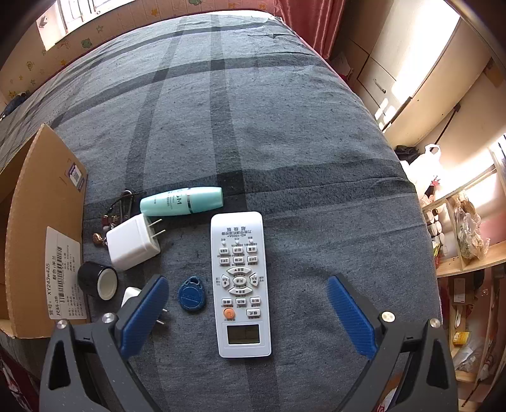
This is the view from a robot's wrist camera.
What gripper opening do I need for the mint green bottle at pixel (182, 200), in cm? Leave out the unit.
2.5
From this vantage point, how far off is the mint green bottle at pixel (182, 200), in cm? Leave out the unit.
17.7
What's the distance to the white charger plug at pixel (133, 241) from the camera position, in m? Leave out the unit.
0.160
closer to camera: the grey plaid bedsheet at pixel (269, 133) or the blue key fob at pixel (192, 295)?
blue key fob
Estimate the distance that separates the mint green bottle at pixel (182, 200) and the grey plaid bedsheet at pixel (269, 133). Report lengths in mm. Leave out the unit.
137
